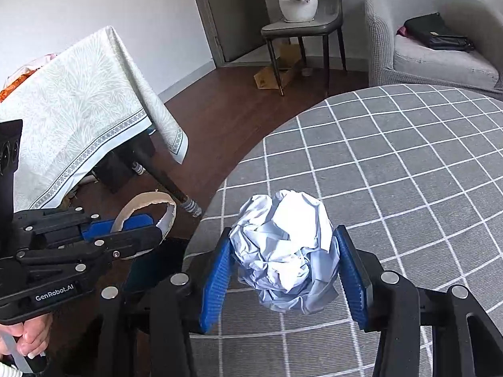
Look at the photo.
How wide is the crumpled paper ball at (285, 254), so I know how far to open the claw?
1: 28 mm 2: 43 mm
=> 2
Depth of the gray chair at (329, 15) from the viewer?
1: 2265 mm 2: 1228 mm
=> 2
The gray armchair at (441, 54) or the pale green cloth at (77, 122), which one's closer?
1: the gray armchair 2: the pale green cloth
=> 2
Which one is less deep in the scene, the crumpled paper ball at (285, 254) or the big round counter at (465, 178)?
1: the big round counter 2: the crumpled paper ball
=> 2
